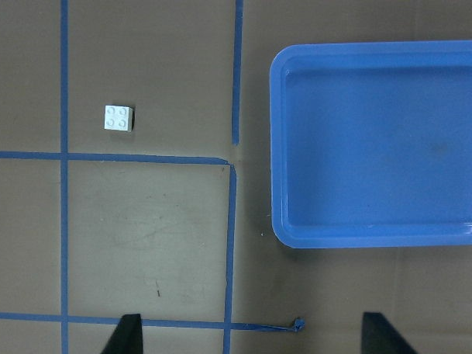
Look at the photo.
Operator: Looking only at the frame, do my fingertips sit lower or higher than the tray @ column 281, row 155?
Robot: lower
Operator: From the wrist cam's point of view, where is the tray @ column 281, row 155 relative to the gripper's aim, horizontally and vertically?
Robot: 5.8 centimetres to the right, 6.4 centimetres up
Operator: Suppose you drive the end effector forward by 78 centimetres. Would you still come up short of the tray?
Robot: nope
